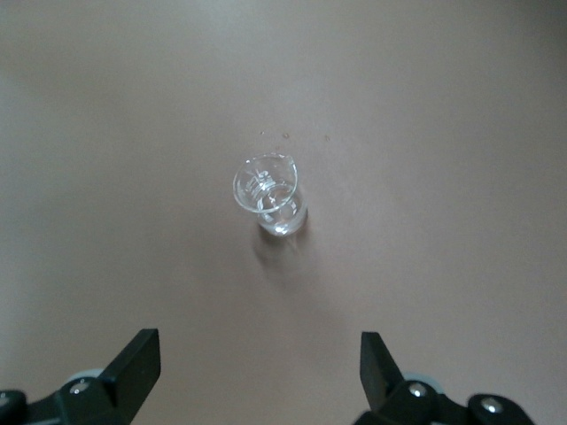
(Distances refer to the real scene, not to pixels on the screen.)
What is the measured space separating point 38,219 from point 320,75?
0.322 meters

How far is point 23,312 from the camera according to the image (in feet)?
1.028

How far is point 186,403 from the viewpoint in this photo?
25.7cm

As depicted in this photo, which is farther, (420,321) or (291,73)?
(291,73)

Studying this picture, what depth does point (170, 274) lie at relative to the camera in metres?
0.297

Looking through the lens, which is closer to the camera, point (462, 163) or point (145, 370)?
point (145, 370)

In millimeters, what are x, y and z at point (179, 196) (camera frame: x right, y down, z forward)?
(-100, -17, 324)

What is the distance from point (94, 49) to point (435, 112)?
1.354ft

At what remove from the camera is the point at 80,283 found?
31.2cm

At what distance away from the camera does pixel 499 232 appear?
0.254 m

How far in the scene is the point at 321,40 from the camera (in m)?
0.357

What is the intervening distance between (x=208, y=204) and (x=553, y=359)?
280 millimetres

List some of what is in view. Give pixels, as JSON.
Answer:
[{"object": "glass", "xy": [268, 195]}]

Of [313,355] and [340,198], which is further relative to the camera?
[340,198]

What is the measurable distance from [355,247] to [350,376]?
0.094 m

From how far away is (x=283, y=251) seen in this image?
0.284 meters

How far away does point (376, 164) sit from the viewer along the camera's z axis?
29.4cm

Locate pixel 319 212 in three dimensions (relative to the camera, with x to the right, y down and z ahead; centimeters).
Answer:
(2.8, -0.2, 28.9)
